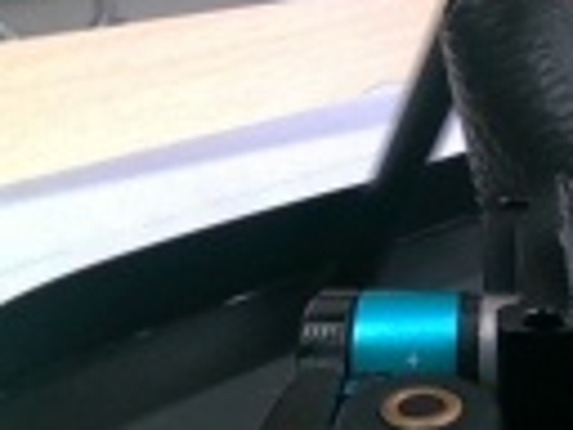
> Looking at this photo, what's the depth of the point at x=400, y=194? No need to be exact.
237 millimeters
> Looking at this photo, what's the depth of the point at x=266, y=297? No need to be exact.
244 millimeters
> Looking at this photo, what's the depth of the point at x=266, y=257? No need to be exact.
238 millimeters
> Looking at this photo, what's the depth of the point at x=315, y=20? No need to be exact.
391 millimeters
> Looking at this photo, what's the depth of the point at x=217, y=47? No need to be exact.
358 millimeters
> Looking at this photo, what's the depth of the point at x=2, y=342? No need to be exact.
199 millimeters
